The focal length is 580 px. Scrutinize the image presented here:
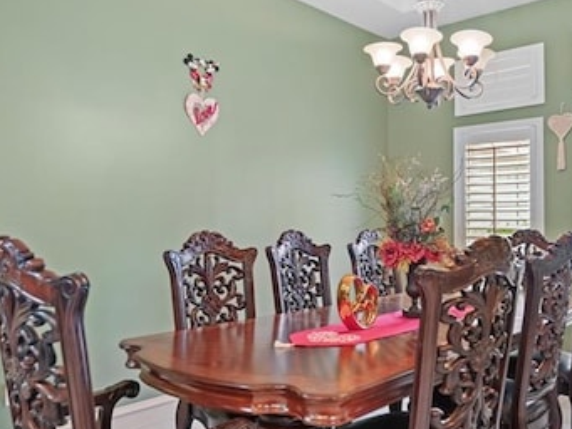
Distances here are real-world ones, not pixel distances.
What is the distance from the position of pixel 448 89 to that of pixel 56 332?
2536 millimetres

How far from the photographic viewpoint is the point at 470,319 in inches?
71.2

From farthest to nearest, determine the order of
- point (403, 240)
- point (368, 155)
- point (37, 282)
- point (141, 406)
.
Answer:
point (368, 155) > point (141, 406) > point (403, 240) > point (37, 282)

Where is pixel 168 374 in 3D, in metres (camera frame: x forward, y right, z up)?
(2.01, -0.39, -0.54)

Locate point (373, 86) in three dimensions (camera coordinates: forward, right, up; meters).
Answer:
(5.61, 0.85, 1.24)

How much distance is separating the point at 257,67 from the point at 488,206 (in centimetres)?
227

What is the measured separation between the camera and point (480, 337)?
6.00ft

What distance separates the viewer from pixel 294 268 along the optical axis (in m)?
3.41

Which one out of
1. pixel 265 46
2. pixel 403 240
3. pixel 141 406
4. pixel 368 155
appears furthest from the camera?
pixel 368 155

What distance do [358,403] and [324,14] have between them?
4060mm

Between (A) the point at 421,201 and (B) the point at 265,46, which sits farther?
(B) the point at 265,46

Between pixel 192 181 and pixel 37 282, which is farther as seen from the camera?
pixel 192 181

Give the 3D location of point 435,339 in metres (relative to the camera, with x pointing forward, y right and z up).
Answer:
(1.67, 0.44, -0.37)

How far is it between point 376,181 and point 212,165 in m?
1.69

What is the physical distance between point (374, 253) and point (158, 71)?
1843 millimetres

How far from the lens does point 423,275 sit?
1.65m

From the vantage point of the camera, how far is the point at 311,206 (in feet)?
16.1

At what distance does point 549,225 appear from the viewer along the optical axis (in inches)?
178

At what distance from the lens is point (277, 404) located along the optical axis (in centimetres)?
175

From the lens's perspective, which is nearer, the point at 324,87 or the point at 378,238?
the point at 378,238

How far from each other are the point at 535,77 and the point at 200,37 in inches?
104

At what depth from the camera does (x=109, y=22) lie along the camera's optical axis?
3.67 metres

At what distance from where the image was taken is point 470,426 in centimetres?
186
